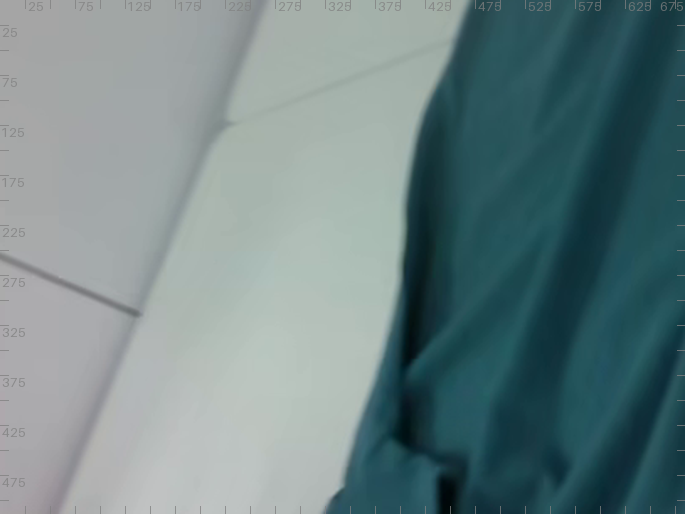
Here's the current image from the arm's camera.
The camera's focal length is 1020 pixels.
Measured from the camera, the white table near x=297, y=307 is 643 mm away.
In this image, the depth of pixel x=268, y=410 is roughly 620 mm.
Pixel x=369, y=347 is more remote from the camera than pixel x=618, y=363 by 174 mm.
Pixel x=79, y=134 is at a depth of 888 mm.
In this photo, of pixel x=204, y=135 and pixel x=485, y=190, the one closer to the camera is pixel x=485, y=190.
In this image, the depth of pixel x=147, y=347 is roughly 843 mm.
